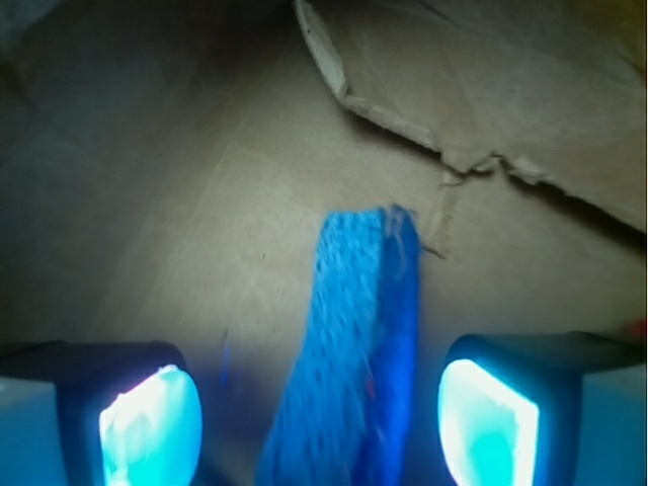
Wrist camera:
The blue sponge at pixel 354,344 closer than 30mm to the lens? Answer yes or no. no
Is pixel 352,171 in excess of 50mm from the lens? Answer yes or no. yes
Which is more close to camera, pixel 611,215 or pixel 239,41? pixel 611,215
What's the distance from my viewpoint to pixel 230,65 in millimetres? 100
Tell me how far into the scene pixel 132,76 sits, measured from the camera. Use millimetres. 86
